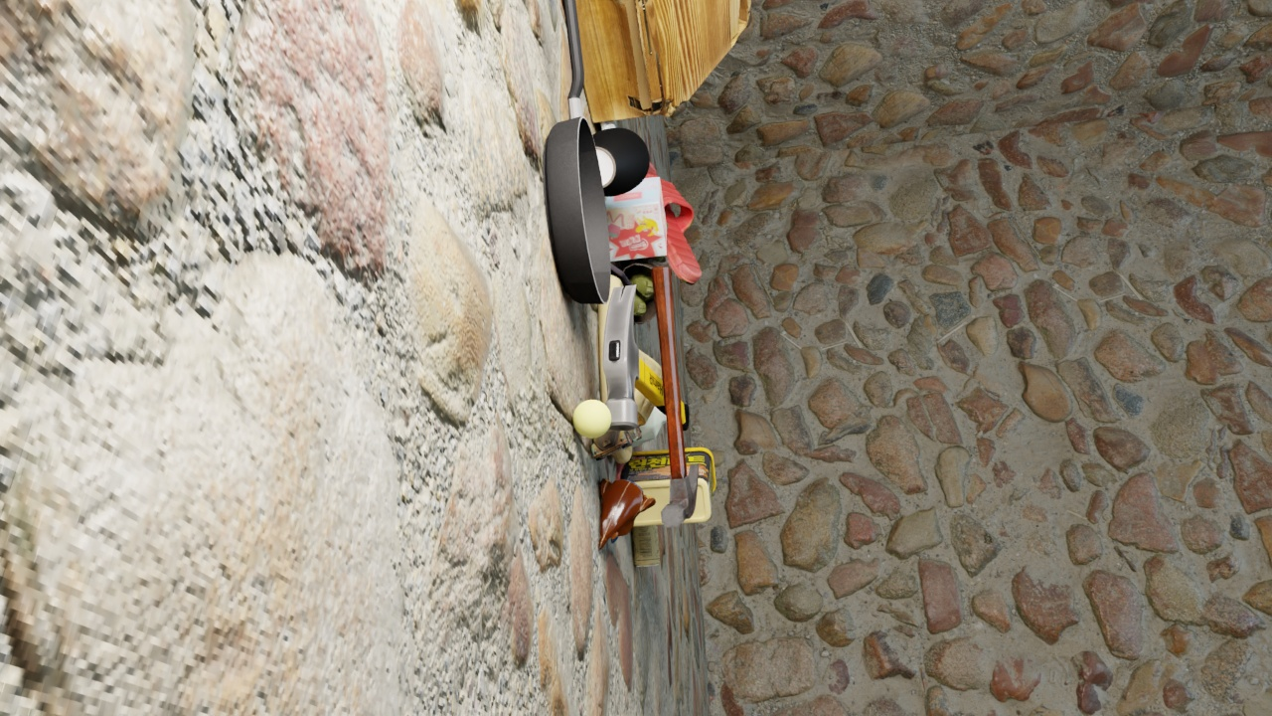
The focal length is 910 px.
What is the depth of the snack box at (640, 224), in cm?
135.5
